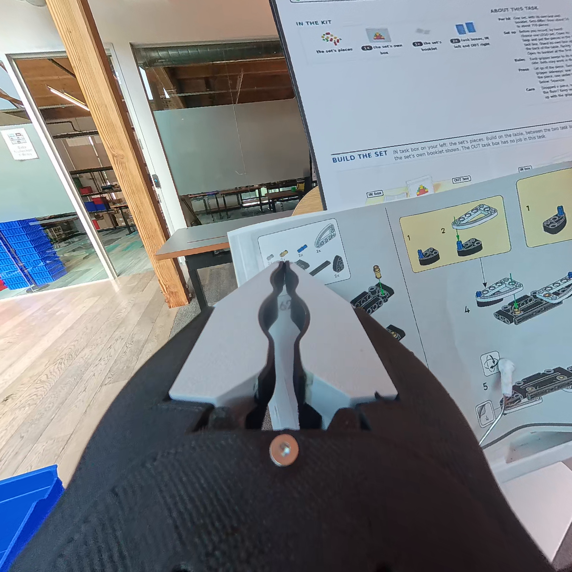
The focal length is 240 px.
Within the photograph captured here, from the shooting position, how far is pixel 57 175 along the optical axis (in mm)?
2799

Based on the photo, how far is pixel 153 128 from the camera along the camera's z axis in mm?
2755

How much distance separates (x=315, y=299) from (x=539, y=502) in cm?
39.1

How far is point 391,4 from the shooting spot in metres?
0.198

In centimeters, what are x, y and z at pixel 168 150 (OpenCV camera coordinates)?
(-143.9, -165.8, 294.5)

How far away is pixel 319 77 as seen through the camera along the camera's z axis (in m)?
0.182

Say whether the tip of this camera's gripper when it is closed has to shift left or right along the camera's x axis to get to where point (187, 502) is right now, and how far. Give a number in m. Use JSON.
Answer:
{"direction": "left", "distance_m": 0.018}

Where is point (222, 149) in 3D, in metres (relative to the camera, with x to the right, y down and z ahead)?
(-0.807, -1.753, 3.072)

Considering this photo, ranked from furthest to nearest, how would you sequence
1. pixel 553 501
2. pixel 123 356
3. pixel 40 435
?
pixel 123 356, pixel 40 435, pixel 553 501

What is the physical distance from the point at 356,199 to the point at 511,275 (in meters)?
0.122

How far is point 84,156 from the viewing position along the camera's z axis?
331.9cm

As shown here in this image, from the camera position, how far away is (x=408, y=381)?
6.8cm

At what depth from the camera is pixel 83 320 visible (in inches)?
90.92

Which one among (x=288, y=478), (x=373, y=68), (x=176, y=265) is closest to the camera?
(x=288, y=478)

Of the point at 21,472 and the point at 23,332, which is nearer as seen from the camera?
the point at 21,472

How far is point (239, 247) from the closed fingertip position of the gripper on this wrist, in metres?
0.040

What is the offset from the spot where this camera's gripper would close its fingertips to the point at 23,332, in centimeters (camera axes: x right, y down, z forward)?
(-245.5, 45.3, 209.0)

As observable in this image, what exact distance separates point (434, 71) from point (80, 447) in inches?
67.44

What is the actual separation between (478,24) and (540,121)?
99 mm

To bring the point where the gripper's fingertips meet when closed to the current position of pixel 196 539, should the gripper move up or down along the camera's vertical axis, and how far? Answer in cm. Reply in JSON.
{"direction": "down", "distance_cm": 5.6}

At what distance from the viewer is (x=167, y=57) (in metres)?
2.670

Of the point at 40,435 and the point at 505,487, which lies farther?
the point at 40,435

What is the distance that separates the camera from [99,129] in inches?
64.92

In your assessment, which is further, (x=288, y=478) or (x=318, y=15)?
(x=318, y=15)

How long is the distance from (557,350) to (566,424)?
2.15 inches

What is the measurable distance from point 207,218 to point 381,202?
3643 mm

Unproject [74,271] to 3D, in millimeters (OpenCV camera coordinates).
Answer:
(-3335, -227, 3776)
